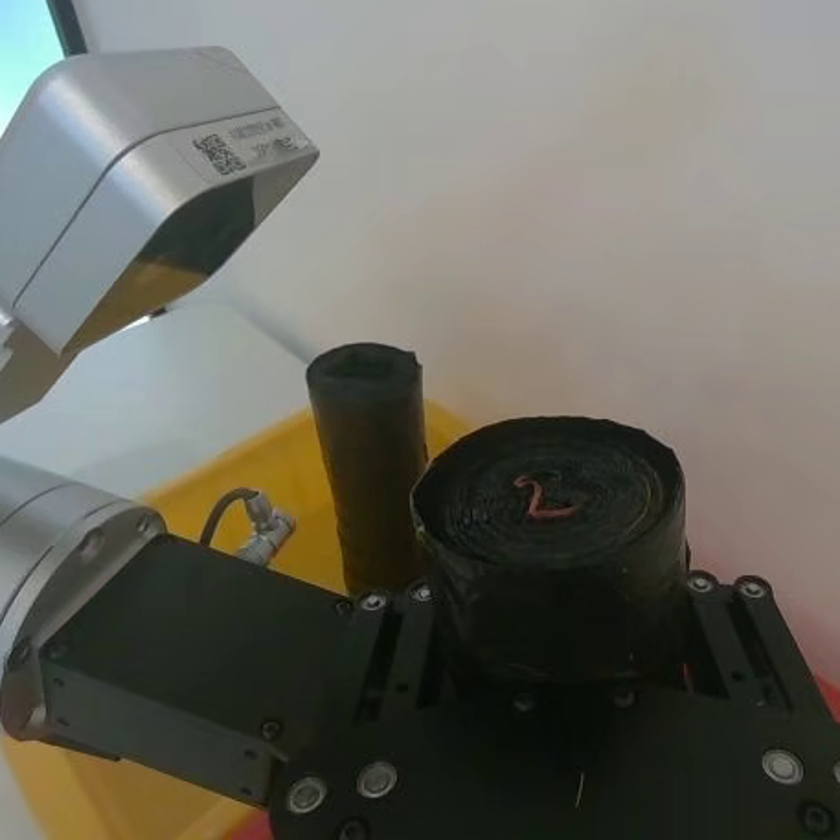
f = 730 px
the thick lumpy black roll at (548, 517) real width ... 0.045 m
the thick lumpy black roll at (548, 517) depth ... 0.126 m
